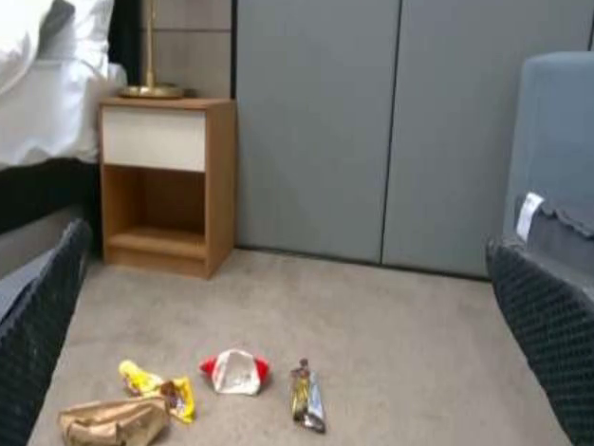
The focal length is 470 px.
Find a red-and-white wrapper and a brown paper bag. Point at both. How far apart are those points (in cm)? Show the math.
Red-and-white wrapper: pixel (234, 371), depth ≈ 101.8 cm
Brown paper bag: pixel (130, 423), depth ≈ 85.2 cm
Gap across the image ≈ 18.9 cm
Depth gap = 101.8 - 85.2 = 16.6 cm
Distance = sqrt(gap across the image^2 + depth gap^2) = sqrt(18.9^2 + 16.6^2) = 25.2 cm
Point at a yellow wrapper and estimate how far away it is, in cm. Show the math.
Position in the image: (184, 401)
Edges: (121, 364), (194, 404)
Span in pixels = sqrt((194 - 121)^2 + (404 - 364)^2) = 83 px
Physical span ≈ 18.1 cm
Depth = focal length * physical span / span in pixels = 470 * 18.1 / 83 = 102.5 cm
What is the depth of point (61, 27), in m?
1.456
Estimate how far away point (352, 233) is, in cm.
173.5
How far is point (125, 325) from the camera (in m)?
1.261
